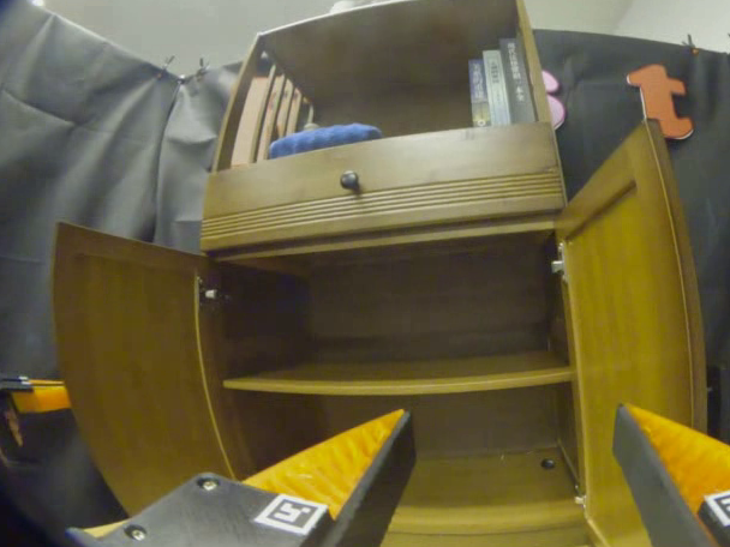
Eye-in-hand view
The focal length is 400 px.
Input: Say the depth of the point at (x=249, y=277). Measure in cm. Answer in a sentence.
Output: The point at (x=249, y=277) is at a depth of 74.3 centimeters.
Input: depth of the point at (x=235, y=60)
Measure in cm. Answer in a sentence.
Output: The range from the camera to the point at (x=235, y=60) is 116.6 centimeters.
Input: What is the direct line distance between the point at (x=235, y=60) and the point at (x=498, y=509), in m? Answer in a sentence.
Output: The 3D distance between the point at (x=235, y=60) and the point at (x=498, y=509) comes to 1.613 meters.
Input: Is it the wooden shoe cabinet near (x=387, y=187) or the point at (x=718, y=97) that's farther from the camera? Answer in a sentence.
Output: Depth comparison of the wooden shoe cabinet near (x=387, y=187) and the point at (x=718, y=97): the farther is the point at (x=718, y=97).
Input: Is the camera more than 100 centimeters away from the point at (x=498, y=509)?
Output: no
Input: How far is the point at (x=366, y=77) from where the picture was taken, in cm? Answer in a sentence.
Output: The distance from the camera to the point at (x=366, y=77) is 92.4 centimeters.
